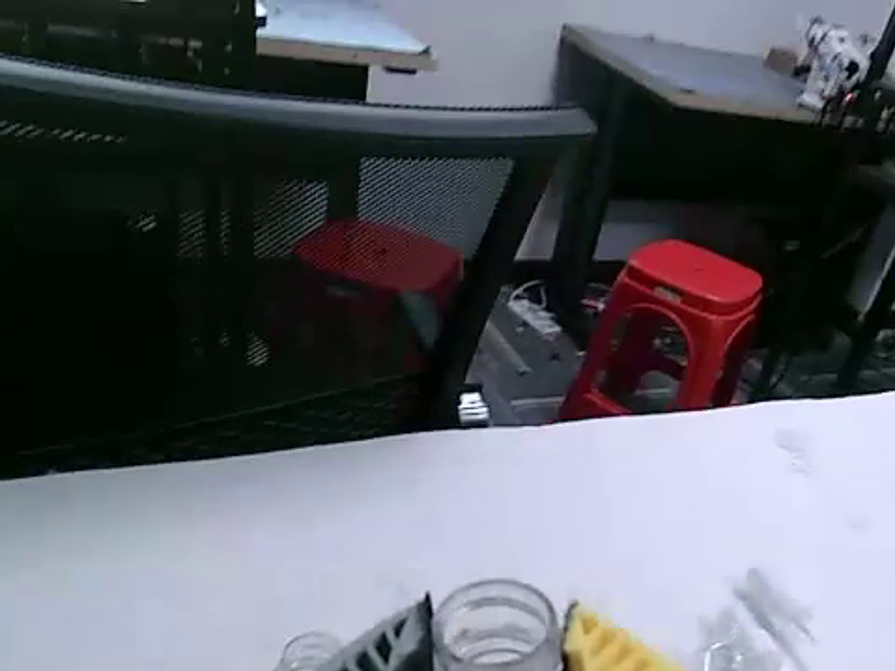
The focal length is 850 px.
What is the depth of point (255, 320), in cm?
52.8
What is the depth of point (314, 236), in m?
0.503
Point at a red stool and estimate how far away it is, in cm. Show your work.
Location: (679, 285)
Opposite edges: (599, 320), (738, 377)
Apparent size = sqrt((738 - 599)^2 + (377 - 320)^2) = 150 px
Real size ≈ 33.2 cm
Depth = focal length * real size / apparent size = 850 * 33.2 / 150 = 188.1 cm
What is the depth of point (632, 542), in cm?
47.1
